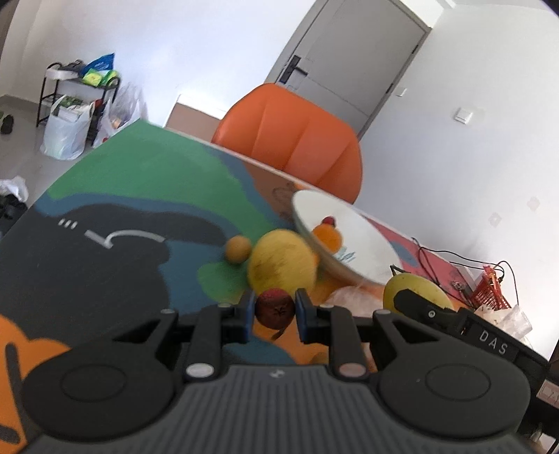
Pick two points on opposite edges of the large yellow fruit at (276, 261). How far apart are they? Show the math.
Real span ≈ 5.9 cm
Edges: (249, 260), (316, 264)
Span in the image = √((316 − 249)² + (264 − 260)²) = 67 px
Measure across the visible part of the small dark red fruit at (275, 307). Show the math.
Real span ≈ 2.2 cm
Edges: (275, 288), (275, 329)
Span in the image = 329 − 288 = 41 px
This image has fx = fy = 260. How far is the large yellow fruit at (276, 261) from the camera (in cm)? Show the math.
Distance from the camera = focal length × real span ÷ span in the image = 260 × 5.9 ÷ 67 = 22.9 cm
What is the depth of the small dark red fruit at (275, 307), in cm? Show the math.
Distance from the camera = focal length × real span ÷ span in the image = 260 × 2.2 ÷ 41 = 14.0 cm
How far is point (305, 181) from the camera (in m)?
0.812
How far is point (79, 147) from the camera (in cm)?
125.9
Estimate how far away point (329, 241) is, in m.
0.322
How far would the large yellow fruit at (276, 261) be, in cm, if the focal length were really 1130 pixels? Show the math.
Distance from the camera = focal length × real span ÷ span in the image = 1130 × 5.9 ÷ 67 = 99.5 cm
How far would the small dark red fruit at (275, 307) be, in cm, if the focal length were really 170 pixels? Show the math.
Distance from the camera = focal length × real span ÷ span in the image = 170 × 2.2 ÷ 41 = 9.1 cm
